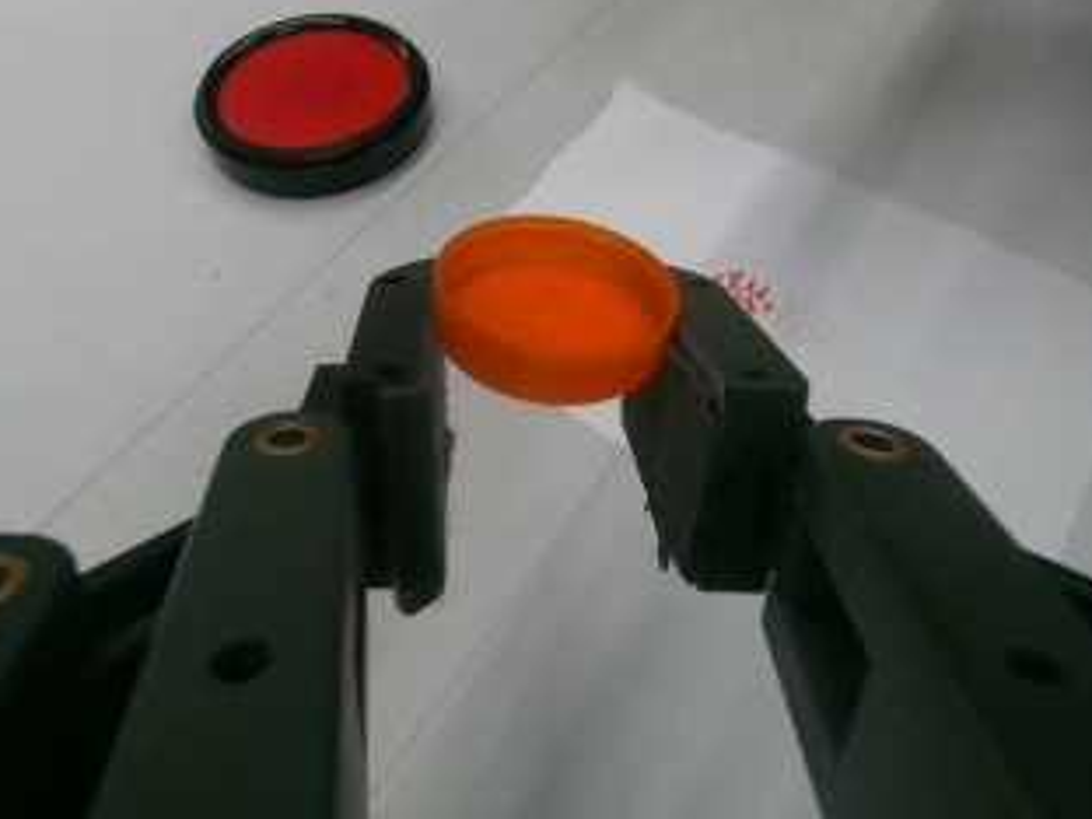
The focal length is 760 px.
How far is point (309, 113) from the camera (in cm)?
21.4
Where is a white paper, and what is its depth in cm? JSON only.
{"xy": [946, 341], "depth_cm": 18.0}
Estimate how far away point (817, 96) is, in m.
0.23
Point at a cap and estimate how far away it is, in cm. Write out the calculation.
Pixel: (313, 92)
Edges: (197, 105), (428, 105)
Span in the image = 428 - 197 = 231 px
Actual span ≈ 6.6 cm
Distance = focal length × actual span / span in the image = 760 × 6.6 / 231 = 21.7 cm
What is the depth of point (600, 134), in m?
0.22
